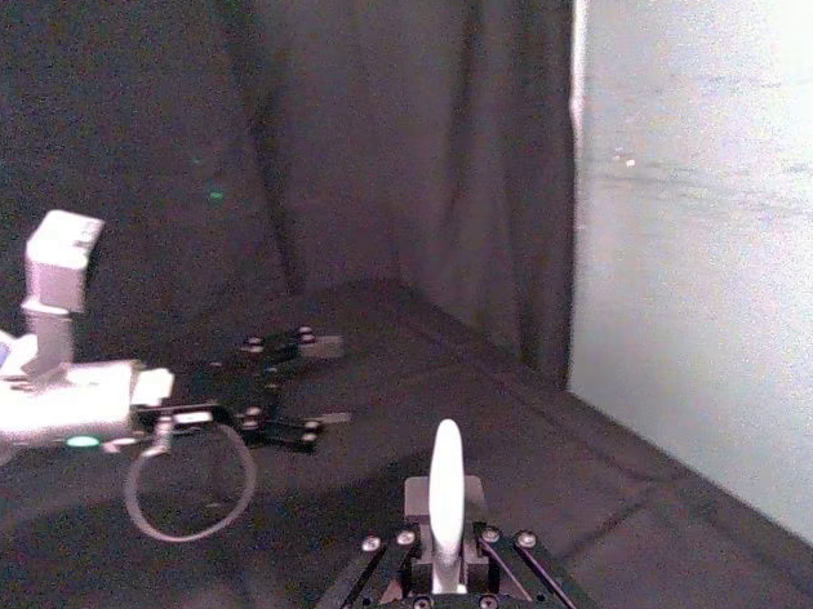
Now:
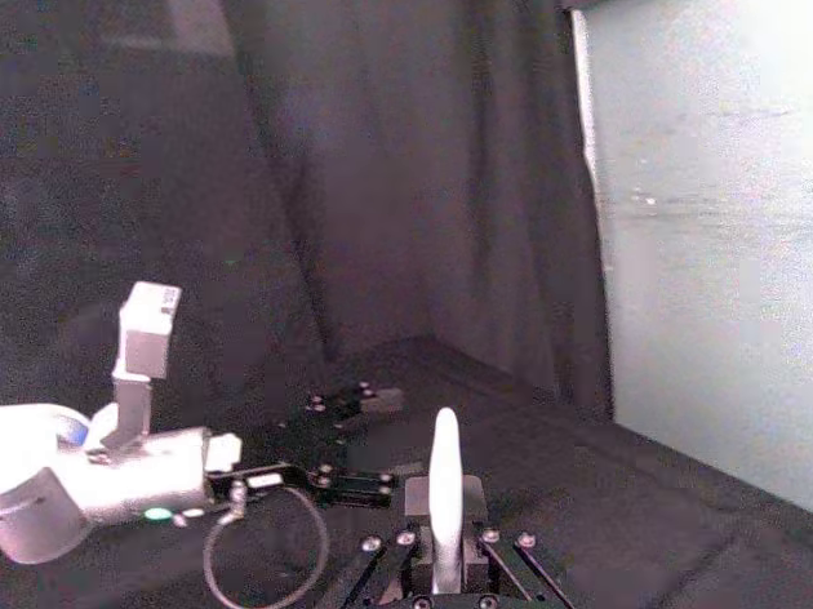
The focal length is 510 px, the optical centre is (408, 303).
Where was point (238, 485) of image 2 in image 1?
[164, 420]
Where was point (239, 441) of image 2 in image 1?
[171, 377]
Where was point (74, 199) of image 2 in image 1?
[17, 100]
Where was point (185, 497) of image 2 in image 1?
[111, 427]
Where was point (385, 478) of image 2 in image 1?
[312, 424]
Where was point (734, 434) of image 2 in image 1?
[676, 399]
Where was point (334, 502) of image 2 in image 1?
[260, 444]
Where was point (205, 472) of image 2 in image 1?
[132, 405]
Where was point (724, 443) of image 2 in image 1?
[665, 407]
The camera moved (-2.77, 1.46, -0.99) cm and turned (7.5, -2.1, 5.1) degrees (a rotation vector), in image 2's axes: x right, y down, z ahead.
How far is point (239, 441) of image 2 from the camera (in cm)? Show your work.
In image 1: (171, 377)
Lens distortion: small
Without the rotation = (171, 377) rotated by (-7.5, 2.1, -5.1) degrees = (197, 466)
Parallax in x = 197 − 239 = -42 px
Pixels from centre = 197 − 408 = -211 px
Depth = (focal length × move right − pixels from centre × move ahead) ÷ parallax = (510 × (-2.77) − (-211) × (-0.99)) ÷ (-42) = (-1412.7 − 208.89) ÷ (-42) = -1621.59 ÷ (-42) = 38.6 cm
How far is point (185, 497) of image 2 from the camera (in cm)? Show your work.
In image 1: (111, 427)
Lens distortion: small
Without the rotation = (111, 427) rotated by (-7.5, 2.1, -5.1) degrees = (138, 523)
Parallax in x = 138 − 185 = -47 px
Pixels from centre = 138 − 408 = -270 px
Depth = (focal length × move right − pixels from centre × move ahead) ÷ parallax = (510 × (-2.77) − (-270) × (-0.99)) ÷ (-47) = (-1412.7 − 267.3) ÷ (-47) = -1680 ÷ (-47) = 35.7 cm
